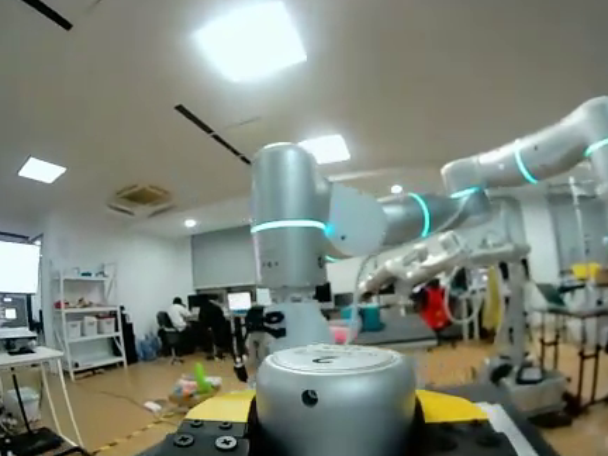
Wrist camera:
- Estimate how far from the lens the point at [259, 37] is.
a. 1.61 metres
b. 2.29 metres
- a
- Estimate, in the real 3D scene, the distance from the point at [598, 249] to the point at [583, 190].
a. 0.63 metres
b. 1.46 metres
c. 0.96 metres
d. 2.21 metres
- c
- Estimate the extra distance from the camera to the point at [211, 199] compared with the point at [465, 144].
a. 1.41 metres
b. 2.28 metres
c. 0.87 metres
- a
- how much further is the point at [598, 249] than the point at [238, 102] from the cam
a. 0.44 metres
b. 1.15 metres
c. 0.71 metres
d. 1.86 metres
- a
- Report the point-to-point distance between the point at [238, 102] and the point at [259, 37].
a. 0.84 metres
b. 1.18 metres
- a
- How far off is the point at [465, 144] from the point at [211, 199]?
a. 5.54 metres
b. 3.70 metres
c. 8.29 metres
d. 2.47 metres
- b
